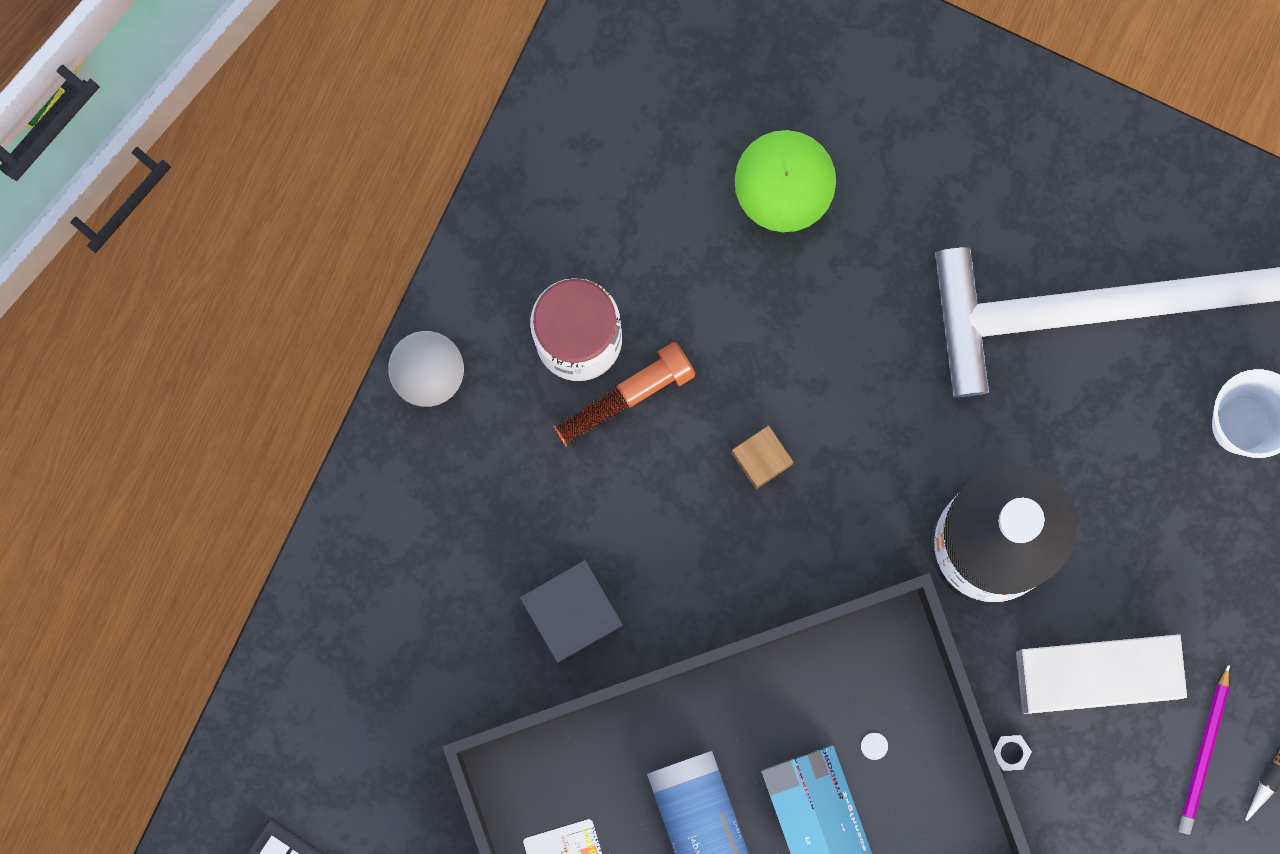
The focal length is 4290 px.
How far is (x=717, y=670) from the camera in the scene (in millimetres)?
3219

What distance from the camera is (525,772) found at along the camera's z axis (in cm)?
321.4

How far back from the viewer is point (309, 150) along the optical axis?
13.235 ft

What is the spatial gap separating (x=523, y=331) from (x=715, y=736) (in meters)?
0.339

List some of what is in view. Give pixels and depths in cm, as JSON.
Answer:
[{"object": "block", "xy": [762, 457], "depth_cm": 320.2}, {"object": "coin", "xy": [874, 746], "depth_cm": 321.1}]

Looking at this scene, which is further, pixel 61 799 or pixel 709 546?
pixel 61 799

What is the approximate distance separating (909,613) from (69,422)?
109.2 cm

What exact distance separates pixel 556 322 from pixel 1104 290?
0.425m

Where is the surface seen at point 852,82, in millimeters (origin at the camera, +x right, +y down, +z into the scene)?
(162, -262, 3259)

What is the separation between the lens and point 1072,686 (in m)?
3.158

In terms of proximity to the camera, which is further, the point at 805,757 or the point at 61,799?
the point at 61,799

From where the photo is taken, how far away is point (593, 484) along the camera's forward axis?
3.235 meters

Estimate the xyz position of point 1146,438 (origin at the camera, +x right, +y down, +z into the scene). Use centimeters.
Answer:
(38.2, 0.9, 323.4)

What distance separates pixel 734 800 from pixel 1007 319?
1.361 feet

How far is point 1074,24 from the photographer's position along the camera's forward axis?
13.246ft

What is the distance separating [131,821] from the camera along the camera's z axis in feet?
13.063

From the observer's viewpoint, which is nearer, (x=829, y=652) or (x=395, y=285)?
(x=829, y=652)

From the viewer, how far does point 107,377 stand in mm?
4017
